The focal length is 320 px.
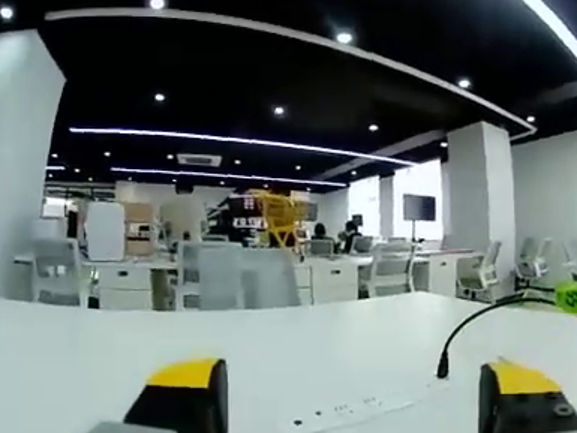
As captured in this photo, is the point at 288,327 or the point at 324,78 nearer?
the point at 288,327

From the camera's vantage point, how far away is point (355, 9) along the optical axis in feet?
7.507

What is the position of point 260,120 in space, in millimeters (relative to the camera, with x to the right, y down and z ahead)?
(-476, -1483, 4784)

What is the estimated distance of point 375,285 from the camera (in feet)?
8.223

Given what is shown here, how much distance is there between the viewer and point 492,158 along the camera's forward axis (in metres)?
3.510

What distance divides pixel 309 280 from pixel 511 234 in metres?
3.129

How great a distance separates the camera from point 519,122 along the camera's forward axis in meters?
3.437

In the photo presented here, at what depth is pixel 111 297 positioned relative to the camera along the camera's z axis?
185.3 cm

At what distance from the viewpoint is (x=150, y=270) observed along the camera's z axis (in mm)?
2025

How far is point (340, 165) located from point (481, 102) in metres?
2.859

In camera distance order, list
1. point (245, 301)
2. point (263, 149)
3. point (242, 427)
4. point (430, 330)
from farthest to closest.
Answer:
point (263, 149) > point (245, 301) > point (430, 330) > point (242, 427)

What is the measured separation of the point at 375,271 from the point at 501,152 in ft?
9.218

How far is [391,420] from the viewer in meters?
0.299

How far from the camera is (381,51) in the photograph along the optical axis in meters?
2.897

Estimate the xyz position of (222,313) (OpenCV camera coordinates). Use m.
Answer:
(-0.189, 0.267, 0.839)

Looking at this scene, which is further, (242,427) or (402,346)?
(402,346)

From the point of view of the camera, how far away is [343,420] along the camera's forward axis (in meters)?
0.312

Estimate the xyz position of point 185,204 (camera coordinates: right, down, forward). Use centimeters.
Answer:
(-102.8, -11.3, 301.0)

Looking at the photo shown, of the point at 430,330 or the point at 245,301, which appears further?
the point at 245,301

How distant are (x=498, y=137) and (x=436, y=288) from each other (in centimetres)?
253.4

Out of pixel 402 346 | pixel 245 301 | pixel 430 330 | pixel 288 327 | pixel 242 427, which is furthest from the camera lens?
pixel 245 301

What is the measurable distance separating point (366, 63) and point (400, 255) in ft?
6.950

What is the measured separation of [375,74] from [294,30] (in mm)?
1353
